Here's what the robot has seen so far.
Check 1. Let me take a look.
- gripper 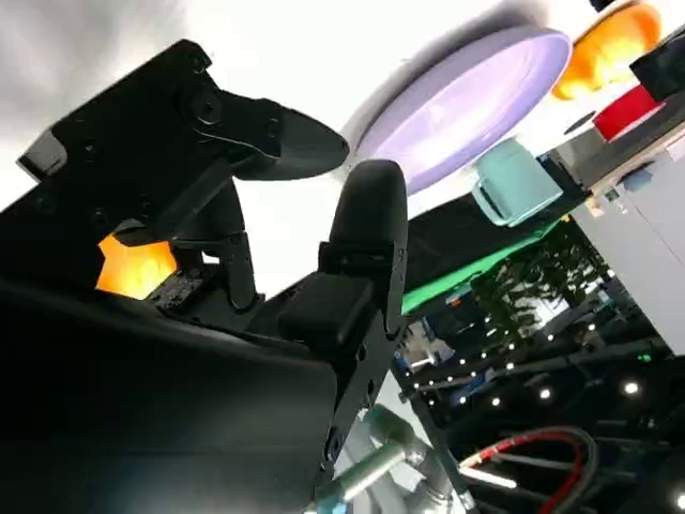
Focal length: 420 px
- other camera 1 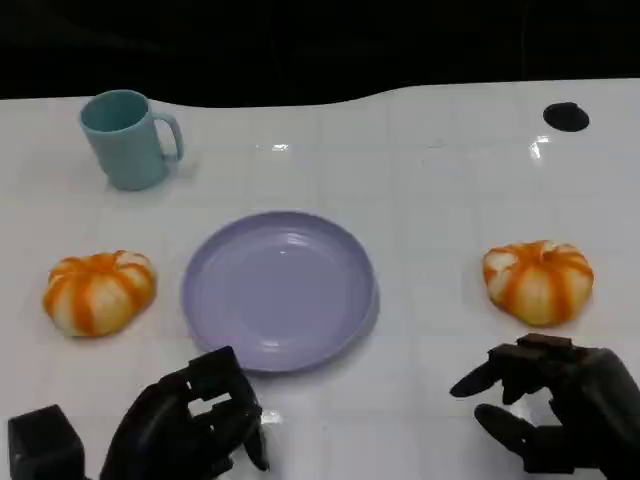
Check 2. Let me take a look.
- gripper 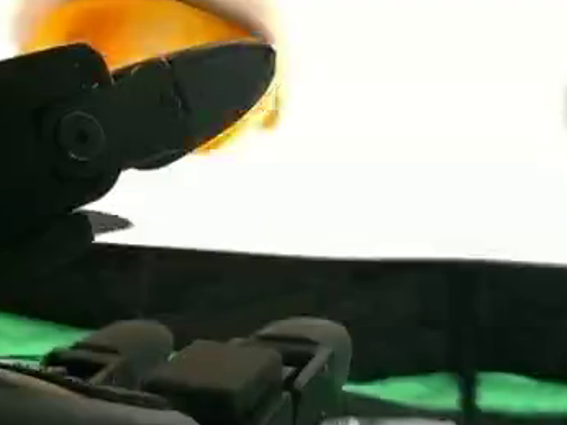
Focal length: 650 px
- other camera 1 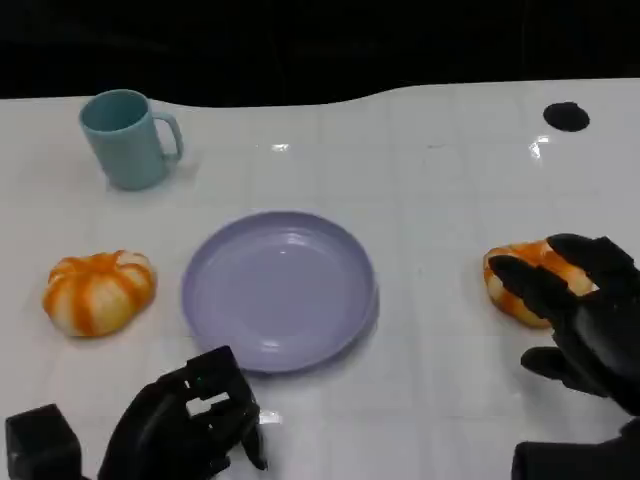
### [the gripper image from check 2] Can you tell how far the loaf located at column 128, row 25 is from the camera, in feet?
0.7 feet

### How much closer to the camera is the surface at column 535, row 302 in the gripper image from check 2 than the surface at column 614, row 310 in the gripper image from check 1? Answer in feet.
11.7 feet

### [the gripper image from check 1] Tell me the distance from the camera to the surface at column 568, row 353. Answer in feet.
15.6 feet

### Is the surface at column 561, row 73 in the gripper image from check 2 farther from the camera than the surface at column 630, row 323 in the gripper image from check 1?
no

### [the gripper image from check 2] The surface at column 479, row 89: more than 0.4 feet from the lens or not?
yes

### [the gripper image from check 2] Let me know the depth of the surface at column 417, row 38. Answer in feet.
0.8 feet

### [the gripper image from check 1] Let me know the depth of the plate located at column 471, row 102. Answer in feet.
1.1 feet

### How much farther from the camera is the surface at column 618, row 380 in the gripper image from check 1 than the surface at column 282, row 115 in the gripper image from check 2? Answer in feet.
13.4 feet

